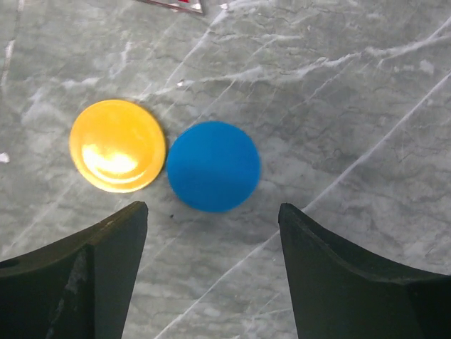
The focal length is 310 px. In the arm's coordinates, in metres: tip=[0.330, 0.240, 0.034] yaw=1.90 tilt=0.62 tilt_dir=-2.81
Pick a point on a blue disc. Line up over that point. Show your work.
Blue disc: at (212, 156)
Going straight down, the gripper lands at: (212, 194)
Gap right in the image ~ 0.000 m
Gap up in the image ~ 0.021 m
Image right, in the arm's axes = (cos(yaw), sin(yaw)) = (cos(1.90), sin(1.90)) = (-0.323, 0.946)
Image up, in the arm's axes = (-sin(yaw), cos(yaw)) = (-0.946, -0.323)
Move = gap right * image right + gap up * image up = 0.000 * (-0.323, 0.946) + 0.021 * (-0.946, -0.323) = (-0.020, -0.007) m
New position = tip + move = (0.330, 0.240) + (-0.020, -0.007) = (0.310, 0.233) m
Length of the move = sqrt((-0.020)**2 + (-0.007)**2) = 0.021 m
Lined up before moving (within 0.02 m)? 0.021 >= 0.02, so no
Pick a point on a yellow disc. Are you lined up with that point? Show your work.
Yellow disc: at (116, 139)
Going straight down, the gripper lands at: (212, 194)
Gap right in the image ~ -0.050 m
Gap up in the image ~ 0.030 m
Image right, in the arm's axes = (cos(yaw), sin(yaw)) = (cos(1.90), sin(1.90)) = (-0.323, 0.946)
Image up, in the arm's axes = (-sin(yaw), cos(yaw)) = (-0.946, -0.323)
Move = gap right * image right + gap up * image up = -0.050 * (-0.323, 0.946) + 0.030 * (-0.946, -0.323) = (-0.012, -0.057) m
New position = tip + move = (0.330, 0.240) + (-0.012, -0.057) = (0.318, 0.183) m
Length of the move = sqrt((-0.012)**2 + (-0.057)**2) = 0.058 m
Lined up (within 0.02 m)? 0.058 >= 0.02, so no
